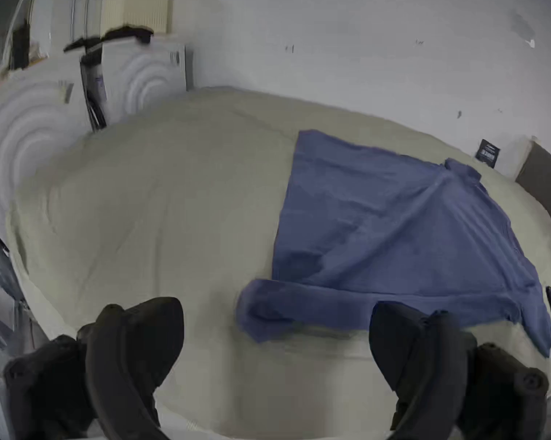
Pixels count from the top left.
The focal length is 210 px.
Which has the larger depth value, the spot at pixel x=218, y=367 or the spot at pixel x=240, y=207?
Ranking the spot at pixel x=218, y=367 and the spot at pixel x=240, y=207 by depth, the farther comes out as the spot at pixel x=240, y=207.

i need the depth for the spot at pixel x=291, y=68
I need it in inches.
The z-distance from the camera to the spot at pixel x=291, y=68 is 35.1 inches.

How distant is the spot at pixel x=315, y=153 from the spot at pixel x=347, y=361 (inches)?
The segment joining the spot at pixel x=347, y=361 and the spot at pixel x=315, y=153 has a length of 15.1 inches.

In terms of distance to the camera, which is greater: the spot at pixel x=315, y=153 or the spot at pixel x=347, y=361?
Between the spot at pixel x=315, y=153 and the spot at pixel x=347, y=361, the object deeper in the scene is the spot at pixel x=315, y=153.

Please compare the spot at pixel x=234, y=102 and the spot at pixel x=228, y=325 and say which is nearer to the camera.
Weighing the spot at pixel x=234, y=102 against the spot at pixel x=228, y=325 for camera distance, the nearer is the spot at pixel x=228, y=325.

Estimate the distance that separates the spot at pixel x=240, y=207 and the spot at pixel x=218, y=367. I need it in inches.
A string stretched from the spot at pixel x=240, y=207 to the spot at pixel x=218, y=367 would measure 7.9 inches.

